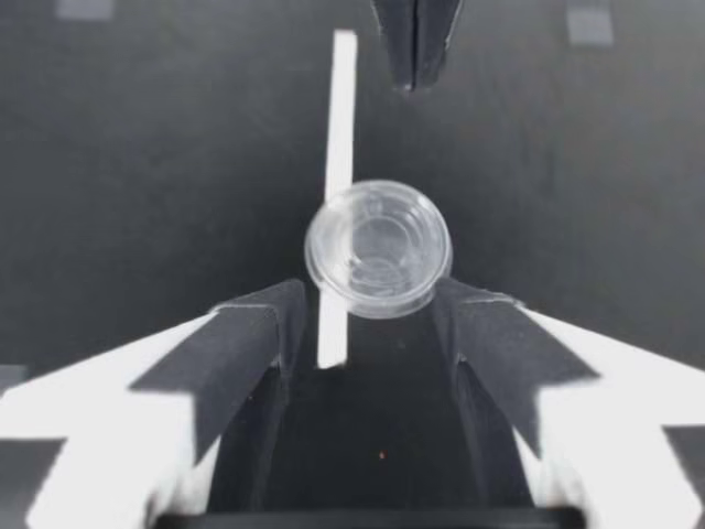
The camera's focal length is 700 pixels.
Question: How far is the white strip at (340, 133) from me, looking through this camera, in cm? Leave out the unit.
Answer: 27.0

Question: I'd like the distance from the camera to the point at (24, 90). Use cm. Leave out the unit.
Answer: 27.3

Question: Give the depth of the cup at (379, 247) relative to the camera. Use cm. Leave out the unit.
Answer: 22.4

